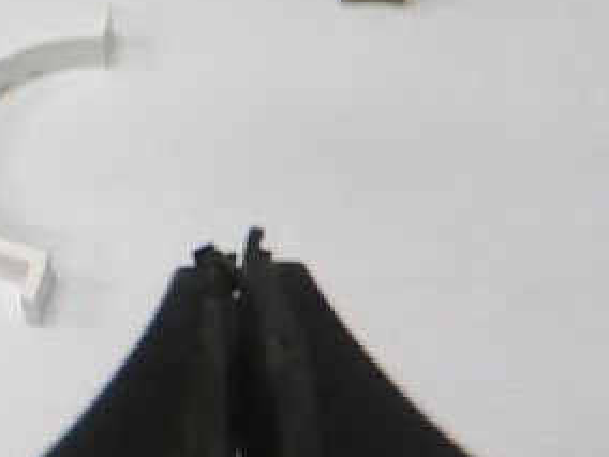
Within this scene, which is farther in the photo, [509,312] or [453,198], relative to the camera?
[453,198]

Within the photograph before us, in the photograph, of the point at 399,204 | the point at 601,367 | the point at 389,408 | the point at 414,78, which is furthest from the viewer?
the point at 414,78

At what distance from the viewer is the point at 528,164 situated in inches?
17.83

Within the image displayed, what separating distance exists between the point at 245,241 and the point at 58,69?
12.4 centimetres

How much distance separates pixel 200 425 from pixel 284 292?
0.03 metres

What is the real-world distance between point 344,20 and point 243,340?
1.282 ft

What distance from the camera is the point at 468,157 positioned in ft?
1.48

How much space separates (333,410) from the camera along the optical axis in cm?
9.0

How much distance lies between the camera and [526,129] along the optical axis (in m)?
0.46

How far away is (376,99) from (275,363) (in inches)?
14.77

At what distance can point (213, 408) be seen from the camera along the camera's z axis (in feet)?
0.30

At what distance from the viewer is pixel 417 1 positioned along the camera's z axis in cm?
50.3

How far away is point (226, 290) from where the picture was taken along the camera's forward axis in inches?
4.88

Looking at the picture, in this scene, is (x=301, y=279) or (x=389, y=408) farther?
(x=301, y=279)

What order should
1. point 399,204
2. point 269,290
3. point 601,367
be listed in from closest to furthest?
point 269,290 → point 601,367 → point 399,204

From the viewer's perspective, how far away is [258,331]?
11.0 cm

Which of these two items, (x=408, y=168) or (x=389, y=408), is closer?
(x=389, y=408)

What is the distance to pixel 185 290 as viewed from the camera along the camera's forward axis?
0.390 ft

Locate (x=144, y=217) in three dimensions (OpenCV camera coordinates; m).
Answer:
(-0.065, -0.004, 0.425)

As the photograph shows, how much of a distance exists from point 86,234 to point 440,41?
0.19m

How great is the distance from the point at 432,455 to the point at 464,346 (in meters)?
0.33

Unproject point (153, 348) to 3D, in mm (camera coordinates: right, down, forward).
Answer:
(-15, 12, 104)

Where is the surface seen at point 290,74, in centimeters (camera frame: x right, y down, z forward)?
(-0.6, -6.9, 47.2)
